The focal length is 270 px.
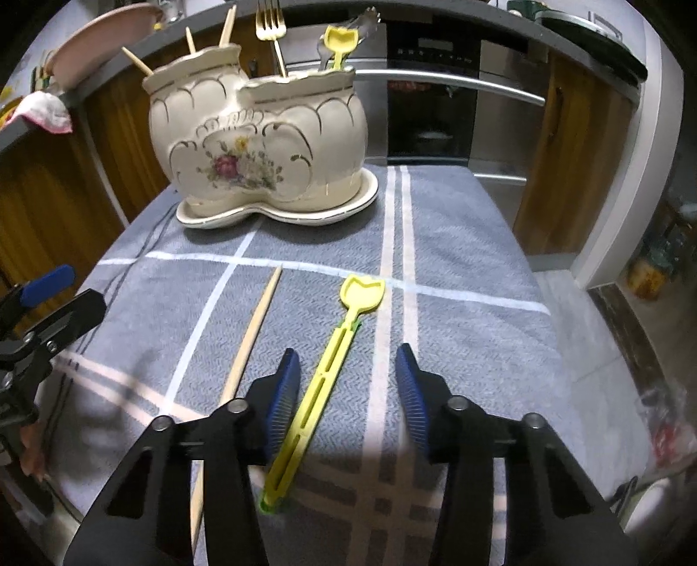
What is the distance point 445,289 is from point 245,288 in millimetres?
129

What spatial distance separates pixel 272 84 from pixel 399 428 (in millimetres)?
190

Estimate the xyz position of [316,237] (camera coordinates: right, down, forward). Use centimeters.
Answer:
(-2.5, -3.8, 20.2)

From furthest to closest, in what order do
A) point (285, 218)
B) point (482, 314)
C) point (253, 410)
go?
point (285, 218) > point (482, 314) > point (253, 410)

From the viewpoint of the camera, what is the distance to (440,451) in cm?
6.4

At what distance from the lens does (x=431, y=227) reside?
0.201m

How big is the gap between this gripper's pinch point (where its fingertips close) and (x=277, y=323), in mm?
50

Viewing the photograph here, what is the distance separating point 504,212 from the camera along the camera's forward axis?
2.054ft

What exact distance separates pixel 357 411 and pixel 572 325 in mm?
945

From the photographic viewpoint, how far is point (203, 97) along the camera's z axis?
12.5cm

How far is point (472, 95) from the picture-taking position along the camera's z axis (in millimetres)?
400

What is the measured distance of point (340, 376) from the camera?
12.7 cm

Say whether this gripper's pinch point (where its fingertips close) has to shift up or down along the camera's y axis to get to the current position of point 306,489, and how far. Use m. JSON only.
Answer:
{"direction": "down", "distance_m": 0.049}

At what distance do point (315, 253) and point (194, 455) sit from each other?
151 millimetres

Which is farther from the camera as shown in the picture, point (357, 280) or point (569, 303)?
point (569, 303)

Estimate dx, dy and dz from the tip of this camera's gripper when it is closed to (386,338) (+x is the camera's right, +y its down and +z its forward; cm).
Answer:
(1.8, -1.0, 1.1)

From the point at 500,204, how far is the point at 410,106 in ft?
1.189

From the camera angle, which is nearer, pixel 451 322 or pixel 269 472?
pixel 269 472

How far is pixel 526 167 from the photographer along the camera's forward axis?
1.714 ft

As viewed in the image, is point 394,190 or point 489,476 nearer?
point 489,476

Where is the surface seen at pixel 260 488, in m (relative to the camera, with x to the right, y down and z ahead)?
(-0.039, 0.088, 0.088)

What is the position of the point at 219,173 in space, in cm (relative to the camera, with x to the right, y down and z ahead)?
(-9.4, -8.3, 16.6)

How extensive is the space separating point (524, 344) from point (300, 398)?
0.125 m

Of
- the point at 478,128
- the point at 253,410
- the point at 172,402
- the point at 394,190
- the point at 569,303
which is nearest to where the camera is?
the point at 253,410

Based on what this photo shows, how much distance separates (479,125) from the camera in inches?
17.70

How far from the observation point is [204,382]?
0.125m

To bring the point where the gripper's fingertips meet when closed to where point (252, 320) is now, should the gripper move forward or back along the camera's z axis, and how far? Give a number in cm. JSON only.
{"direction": "forward", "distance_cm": 2.0}
